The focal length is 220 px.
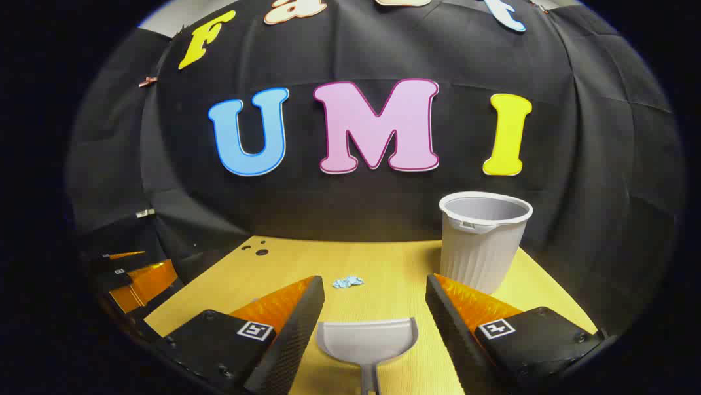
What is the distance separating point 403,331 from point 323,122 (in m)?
0.624

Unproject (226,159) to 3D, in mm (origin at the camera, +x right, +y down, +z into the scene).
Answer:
(-432, -141, 625)

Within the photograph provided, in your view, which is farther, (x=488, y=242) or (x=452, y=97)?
(x=452, y=97)

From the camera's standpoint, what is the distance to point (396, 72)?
469 millimetres

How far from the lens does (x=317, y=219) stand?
2.346ft

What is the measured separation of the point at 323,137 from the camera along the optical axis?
586 millimetres

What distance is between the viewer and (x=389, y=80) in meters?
0.483

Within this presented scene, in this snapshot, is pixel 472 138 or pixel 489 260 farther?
pixel 472 138

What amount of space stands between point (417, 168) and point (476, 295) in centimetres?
53.0

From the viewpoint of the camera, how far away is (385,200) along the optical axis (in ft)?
2.129

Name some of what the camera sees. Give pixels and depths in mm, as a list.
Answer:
- desktop (383,261): 615 mm
- grey dustpan (366,344): 307 mm
- blue trash (347,282): 503 mm
- ribbed white garbage bin (483,240): 332 mm

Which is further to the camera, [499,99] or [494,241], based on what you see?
[499,99]

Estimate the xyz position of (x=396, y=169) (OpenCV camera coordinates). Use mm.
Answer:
(134, -93, 598)

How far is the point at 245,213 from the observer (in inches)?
28.63

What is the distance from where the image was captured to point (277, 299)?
0.356 feet

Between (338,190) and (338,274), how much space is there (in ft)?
0.947

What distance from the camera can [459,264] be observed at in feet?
1.287

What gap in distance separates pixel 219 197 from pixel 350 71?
67.0 centimetres
